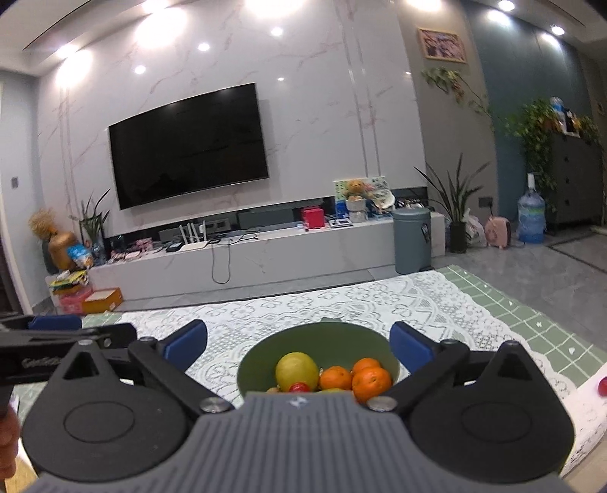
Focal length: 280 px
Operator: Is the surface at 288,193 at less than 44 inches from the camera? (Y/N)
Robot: N
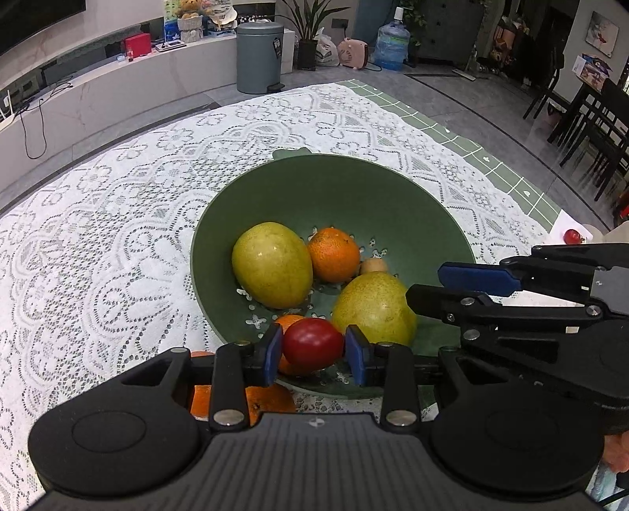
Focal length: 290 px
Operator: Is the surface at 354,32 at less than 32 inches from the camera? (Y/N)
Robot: N
